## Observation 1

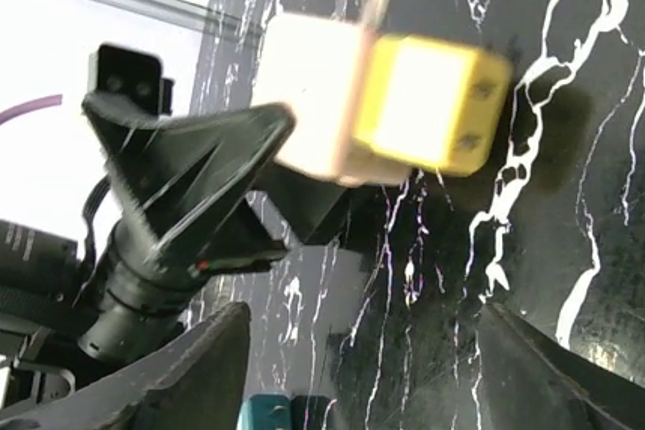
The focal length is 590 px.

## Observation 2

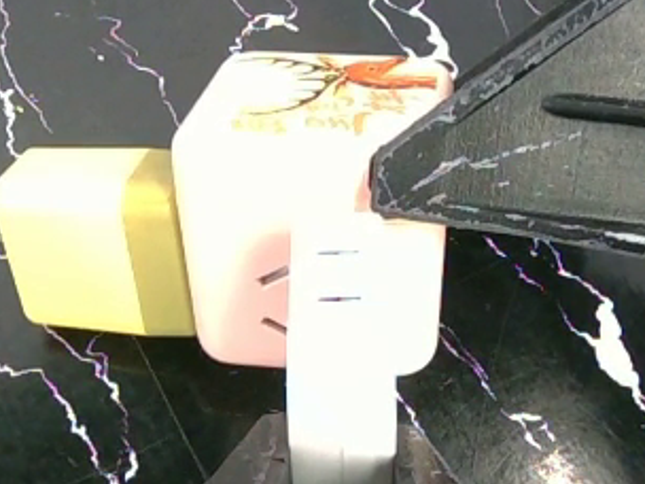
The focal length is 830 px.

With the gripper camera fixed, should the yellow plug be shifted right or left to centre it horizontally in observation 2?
Right
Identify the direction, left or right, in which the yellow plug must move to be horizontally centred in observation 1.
Left
